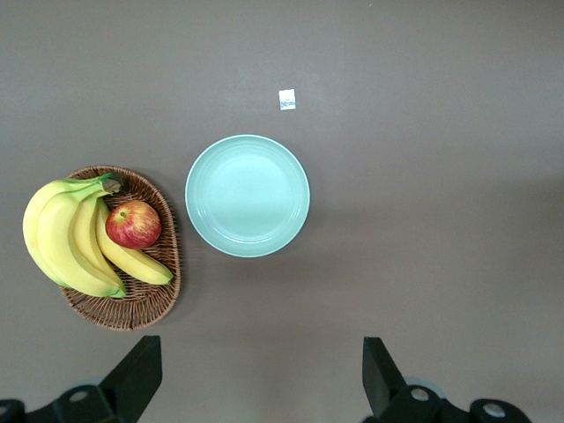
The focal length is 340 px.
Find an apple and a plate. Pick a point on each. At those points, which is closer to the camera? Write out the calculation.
Apple: at (133, 224), depth ≈ 50.0 cm
Plate: at (198, 189), depth ≈ 55.5 cm
Compare the depths: 50.0 < 55.5
Answer: apple
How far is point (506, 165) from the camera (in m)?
0.56
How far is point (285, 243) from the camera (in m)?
0.56
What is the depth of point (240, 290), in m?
0.60
